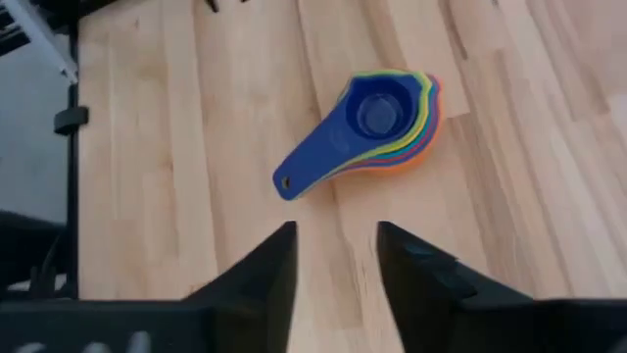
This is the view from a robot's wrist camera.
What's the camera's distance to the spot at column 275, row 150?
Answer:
Approximately 0.334 m
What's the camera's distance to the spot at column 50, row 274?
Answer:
Approximately 0.370 m
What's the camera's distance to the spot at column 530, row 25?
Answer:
Approximately 0.282 m
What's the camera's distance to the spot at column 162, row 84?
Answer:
Approximately 0.399 m
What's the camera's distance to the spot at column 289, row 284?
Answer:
Approximately 0.083 m
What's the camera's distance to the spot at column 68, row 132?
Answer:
Approximately 0.434 m
